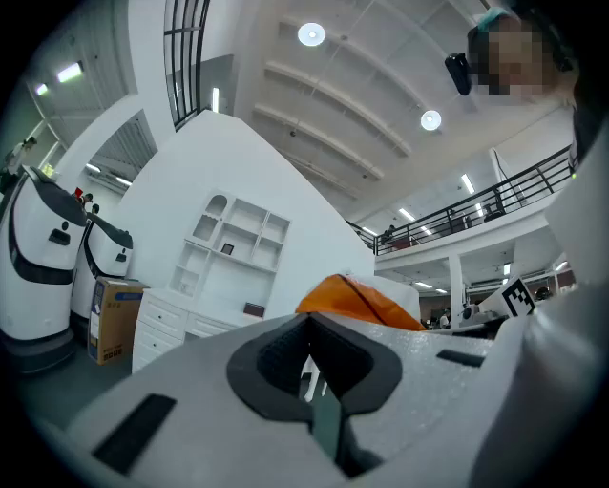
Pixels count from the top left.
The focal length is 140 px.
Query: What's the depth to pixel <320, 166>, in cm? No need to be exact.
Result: ~525 cm
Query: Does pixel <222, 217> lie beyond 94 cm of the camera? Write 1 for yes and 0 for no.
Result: 1
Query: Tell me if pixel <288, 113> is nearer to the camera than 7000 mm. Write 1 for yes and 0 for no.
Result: 1
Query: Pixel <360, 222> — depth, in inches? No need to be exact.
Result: ~222 in
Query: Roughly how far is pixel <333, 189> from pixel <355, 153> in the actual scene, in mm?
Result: ~1697 mm
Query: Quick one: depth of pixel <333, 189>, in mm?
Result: ~5763 mm
